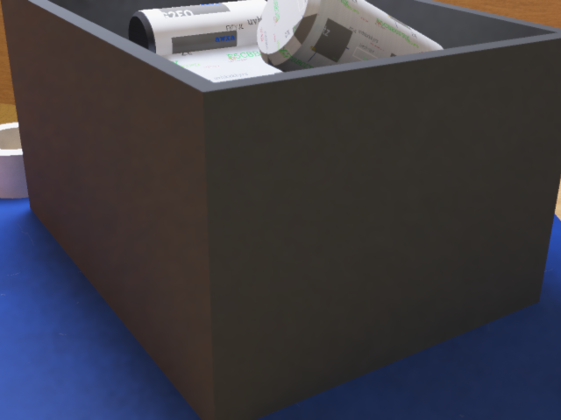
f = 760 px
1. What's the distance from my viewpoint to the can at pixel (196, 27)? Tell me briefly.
67.9 centimeters from the camera.
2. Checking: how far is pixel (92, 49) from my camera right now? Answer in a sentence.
Pixel (92, 49) sits about 50.8 centimeters away.
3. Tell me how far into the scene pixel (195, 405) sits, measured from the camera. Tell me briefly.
Around 49.1 centimeters.
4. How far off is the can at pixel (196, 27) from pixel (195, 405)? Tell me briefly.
Roughly 34.6 centimeters in a straight line.
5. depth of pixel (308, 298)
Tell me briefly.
47.2 centimeters.
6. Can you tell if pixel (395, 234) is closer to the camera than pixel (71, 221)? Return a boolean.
True
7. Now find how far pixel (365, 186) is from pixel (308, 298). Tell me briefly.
Straight line: 7.8 centimeters.
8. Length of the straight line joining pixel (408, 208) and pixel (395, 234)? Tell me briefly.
1.8 centimeters or so.
